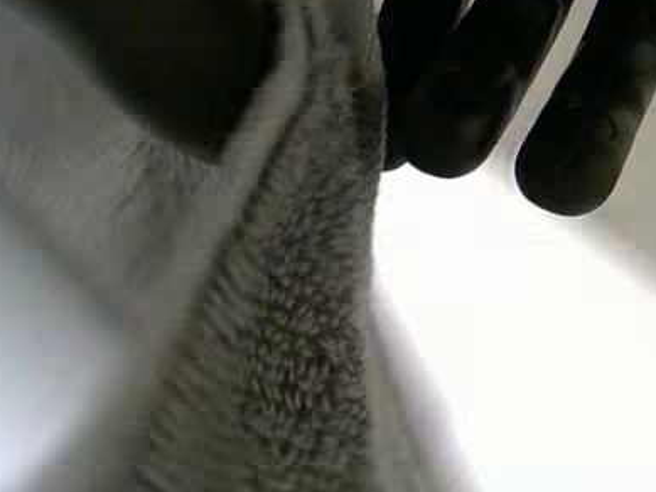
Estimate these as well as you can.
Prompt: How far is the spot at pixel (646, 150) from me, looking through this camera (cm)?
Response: That's 61.9 centimetres.

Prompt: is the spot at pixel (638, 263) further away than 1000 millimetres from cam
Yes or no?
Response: no

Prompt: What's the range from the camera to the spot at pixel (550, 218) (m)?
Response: About 0.656 metres from the camera.

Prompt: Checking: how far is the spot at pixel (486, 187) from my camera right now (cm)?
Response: 64.8 centimetres, roughly.

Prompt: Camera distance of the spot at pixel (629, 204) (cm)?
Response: Close to 63.9 centimetres.

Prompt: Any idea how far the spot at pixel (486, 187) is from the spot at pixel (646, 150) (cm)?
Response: Around 15.6 centimetres, point to point.

